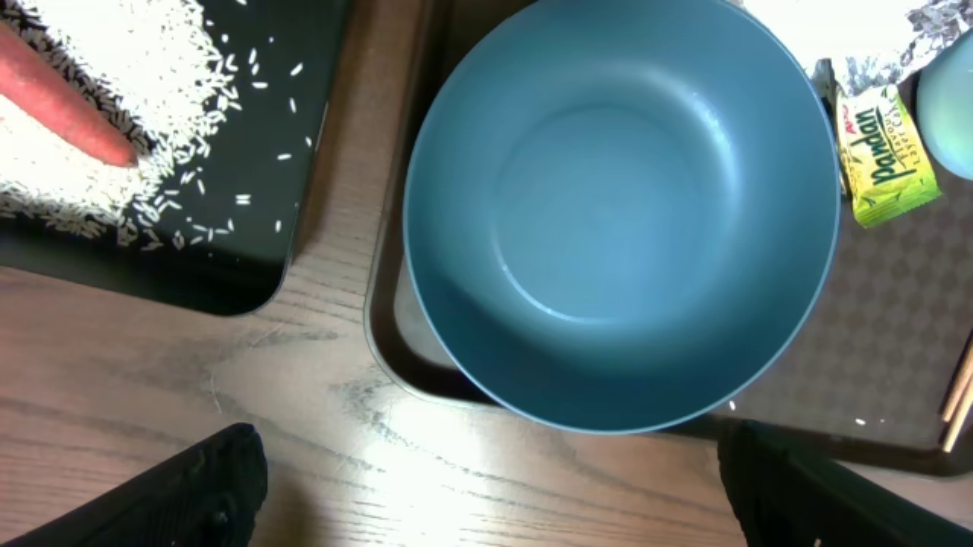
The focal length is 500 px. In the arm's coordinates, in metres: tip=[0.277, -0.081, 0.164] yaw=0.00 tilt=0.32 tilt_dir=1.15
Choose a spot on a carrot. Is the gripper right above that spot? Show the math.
Carrot: pixel (35, 88)
Going straight down, the gripper lands at: (448, 299)
Offset right in the picture: about -0.173 m
Offset up in the picture: about 0.092 m
Picture right, in the arm's axes = (cos(yaw), sin(yaw)) = (cos(0.00), sin(0.00)) = (1.000, 0.000)
Picture up, in the arm's axes = (-sin(yaw), cos(yaw)) = (0.000, 1.000)
Move = offset right * picture right + offset up * picture up = -0.173 * (1.000, 0.000) + 0.092 * (0.000, 1.000) = (-0.173, 0.092) m
Target = tip + move = (0.277, -0.081) + (-0.173, 0.092) = (0.104, 0.011) m
Distance to move = sqrt((-0.173)^2 + 0.092^2) = 0.196 m
Lined up (within 0.02 m)? 0.196 >= 0.02, so no
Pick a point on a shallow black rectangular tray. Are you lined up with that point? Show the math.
Shallow black rectangular tray: pixel (867, 366)
Going straight down, the gripper lands at: (448, 299)
Offset right in the picture: about 0.259 m
Offset up in the picture: about -0.054 m
Picture right, in the arm's axes = (cos(yaw), sin(yaw)) = (cos(0.00), sin(0.00)) = (1.000, 0.000)
Picture up, in the arm's axes = (-sin(yaw), cos(yaw)) = (0.000, 1.000)
Move = offset right * picture right + offset up * picture up = 0.259 * (1.000, 0.000) + (-0.054) * (0.000, 1.000) = (0.259, -0.054) m
Target = tip + move = (0.277, -0.081) + (0.259, -0.054) = (0.536, -0.135) m
Distance to move = sqrt(0.259^2 + (-0.054)^2) = 0.265 m
Lined up (within 0.02 m)? 0.265 >= 0.02, so no
